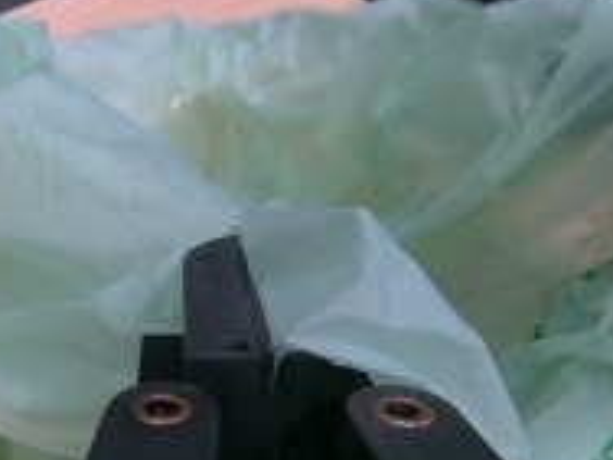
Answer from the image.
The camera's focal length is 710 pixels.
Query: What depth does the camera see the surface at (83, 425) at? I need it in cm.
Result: It's about 11.7 cm away.
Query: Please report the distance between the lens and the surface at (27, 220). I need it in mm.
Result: 141 mm from the camera.
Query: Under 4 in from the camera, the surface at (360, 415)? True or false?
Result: True.
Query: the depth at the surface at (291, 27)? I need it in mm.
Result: The surface at (291, 27) sits about 202 mm away.
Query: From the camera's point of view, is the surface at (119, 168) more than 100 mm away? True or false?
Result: True.
